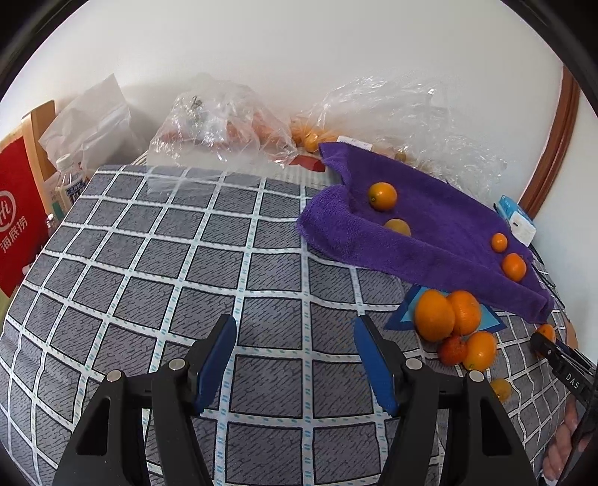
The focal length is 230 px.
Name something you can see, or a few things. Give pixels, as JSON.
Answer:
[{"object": "red carton", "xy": [17, 220]}, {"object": "bottle", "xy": [68, 182]}]

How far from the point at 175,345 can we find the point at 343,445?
4.20 inches

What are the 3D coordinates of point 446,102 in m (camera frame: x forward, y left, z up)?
(0.320, -0.318, 0.331)

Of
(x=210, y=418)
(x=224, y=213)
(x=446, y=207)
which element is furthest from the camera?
(x=446, y=207)

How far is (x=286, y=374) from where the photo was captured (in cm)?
11.2

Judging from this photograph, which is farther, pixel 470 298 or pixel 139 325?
pixel 470 298

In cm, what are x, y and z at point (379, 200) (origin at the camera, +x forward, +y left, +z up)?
(22.9, -9.0, 6.4)

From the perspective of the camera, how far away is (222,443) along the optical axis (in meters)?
0.080

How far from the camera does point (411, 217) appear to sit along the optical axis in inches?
9.87

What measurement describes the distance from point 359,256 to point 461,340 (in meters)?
0.105

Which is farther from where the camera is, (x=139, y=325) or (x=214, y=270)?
(x=214, y=270)

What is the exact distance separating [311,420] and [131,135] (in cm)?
51.1

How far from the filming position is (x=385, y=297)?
6.47 inches

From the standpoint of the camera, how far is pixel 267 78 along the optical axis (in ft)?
1.086

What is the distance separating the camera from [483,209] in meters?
0.298

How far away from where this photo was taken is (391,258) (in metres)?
0.170

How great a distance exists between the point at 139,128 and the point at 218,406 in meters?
0.575

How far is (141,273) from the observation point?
13.5 centimetres
